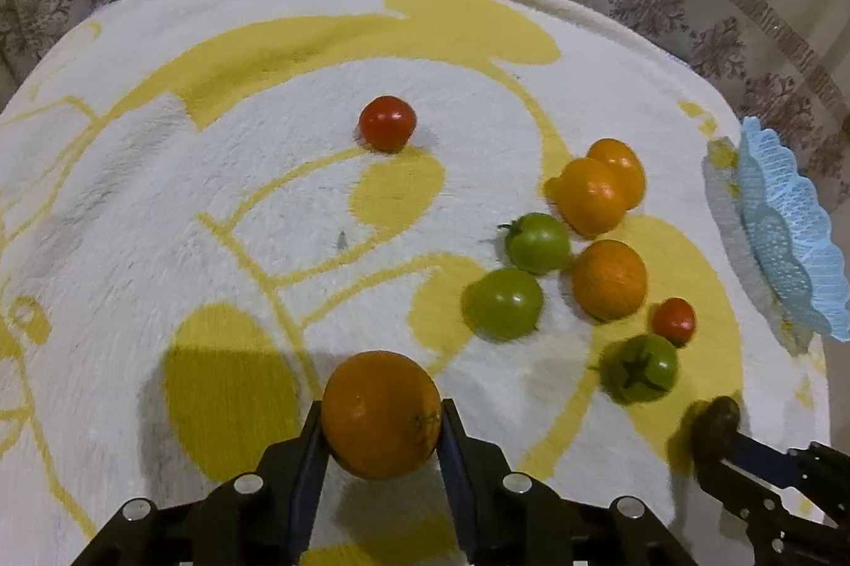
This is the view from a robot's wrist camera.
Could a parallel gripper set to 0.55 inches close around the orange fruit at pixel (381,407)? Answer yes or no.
No
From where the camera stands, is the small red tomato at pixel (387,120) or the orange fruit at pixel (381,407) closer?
The orange fruit
